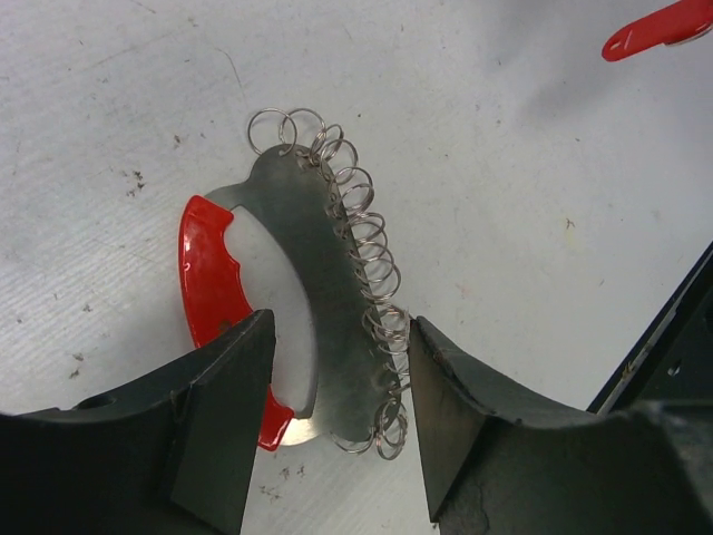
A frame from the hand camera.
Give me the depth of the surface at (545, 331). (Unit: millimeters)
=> 281 mm
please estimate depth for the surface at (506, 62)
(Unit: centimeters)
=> 28.2 cm
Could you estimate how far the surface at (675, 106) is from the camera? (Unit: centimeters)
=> 35.7 cm
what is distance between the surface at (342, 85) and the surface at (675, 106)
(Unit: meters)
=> 0.302 m
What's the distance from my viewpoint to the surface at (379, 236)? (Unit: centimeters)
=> 23.5 cm
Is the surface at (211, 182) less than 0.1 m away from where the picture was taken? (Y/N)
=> N
